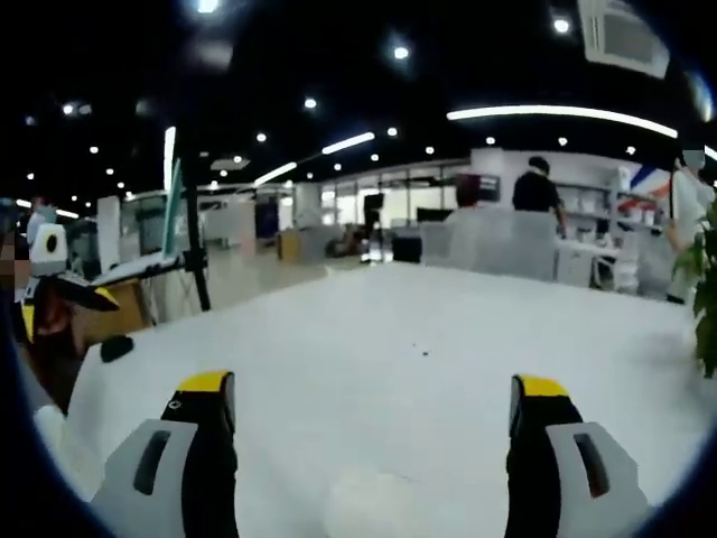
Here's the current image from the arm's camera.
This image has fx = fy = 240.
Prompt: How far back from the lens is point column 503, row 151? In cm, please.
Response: approx. 392 cm

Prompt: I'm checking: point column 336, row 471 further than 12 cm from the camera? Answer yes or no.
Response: yes

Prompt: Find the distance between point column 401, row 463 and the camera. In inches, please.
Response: approx. 6 in

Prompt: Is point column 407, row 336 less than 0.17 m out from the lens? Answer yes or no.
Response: no

